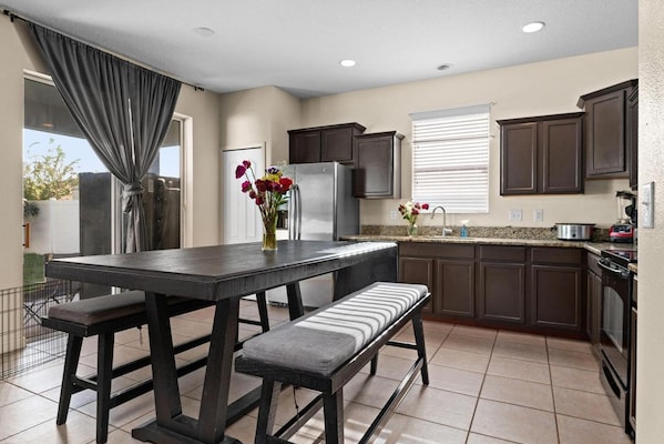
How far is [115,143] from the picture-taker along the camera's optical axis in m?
3.86

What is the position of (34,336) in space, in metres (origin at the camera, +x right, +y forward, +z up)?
(-2.63, 3.36, -1.02)

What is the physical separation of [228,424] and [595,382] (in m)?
2.43

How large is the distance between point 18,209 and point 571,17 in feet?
16.1

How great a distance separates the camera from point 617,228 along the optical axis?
3273 mm

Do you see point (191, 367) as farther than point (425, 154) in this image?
No

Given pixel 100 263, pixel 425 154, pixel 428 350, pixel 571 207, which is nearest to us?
pixel 100 263

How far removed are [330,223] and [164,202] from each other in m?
2.11

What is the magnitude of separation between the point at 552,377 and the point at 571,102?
287 centimetres

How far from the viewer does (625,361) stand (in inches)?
77.6

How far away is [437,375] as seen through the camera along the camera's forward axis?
105 inches

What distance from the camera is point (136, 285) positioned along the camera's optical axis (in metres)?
1.49

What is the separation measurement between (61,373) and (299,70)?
367 cm

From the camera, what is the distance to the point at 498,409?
2193 mm

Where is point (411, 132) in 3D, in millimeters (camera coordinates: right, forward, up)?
(1011, 4757, 1126)

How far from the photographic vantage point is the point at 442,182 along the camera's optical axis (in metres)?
4.61

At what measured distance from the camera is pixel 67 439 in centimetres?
190

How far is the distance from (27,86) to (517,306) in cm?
497

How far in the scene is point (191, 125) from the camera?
4887mm

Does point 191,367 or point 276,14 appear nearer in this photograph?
point 191,367

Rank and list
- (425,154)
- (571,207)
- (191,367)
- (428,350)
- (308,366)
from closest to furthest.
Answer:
(308,366), (191,367), (428,350), (571,207), (425,154)

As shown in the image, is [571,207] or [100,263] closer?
[100,263]

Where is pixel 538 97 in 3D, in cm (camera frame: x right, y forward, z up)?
(226, 411, 136)
